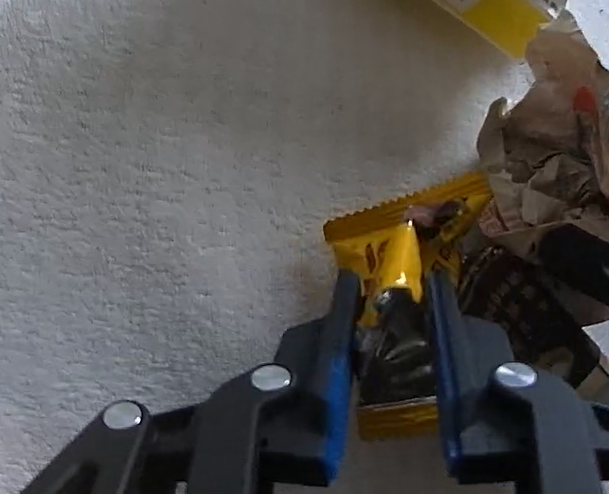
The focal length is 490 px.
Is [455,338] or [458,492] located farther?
[458,492]

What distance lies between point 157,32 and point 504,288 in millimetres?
142

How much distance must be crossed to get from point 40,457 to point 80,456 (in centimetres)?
6.1

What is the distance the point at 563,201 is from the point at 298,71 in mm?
100

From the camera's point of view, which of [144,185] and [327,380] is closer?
[327,380]

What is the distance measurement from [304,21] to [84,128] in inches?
3.42

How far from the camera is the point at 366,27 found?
173 millimetres

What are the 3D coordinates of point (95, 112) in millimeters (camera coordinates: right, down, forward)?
(-63, -36, 131)

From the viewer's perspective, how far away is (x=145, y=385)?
0.127 metres

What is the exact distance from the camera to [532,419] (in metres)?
0.067

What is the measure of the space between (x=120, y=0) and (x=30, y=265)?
8.7 centimetres

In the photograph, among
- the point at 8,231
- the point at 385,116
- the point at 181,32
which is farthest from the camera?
the point at 385,116

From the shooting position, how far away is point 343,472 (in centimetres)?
14.4

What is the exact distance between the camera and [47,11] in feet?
0.415

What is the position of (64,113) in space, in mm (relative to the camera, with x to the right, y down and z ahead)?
(-72, -35, 127)

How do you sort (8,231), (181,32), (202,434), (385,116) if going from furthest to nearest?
(385,116), (181,32), (8,231), (202,434)

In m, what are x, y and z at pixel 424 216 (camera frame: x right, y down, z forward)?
(0.033, -0.008, 0.132)

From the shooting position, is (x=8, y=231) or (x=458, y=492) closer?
(x=8, y=231)

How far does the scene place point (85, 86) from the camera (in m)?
0.130

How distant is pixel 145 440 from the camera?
0.243 ft

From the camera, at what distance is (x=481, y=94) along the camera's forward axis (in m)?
0.191

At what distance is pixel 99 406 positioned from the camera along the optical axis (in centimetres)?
12.1

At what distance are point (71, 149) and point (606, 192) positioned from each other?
0.537ft
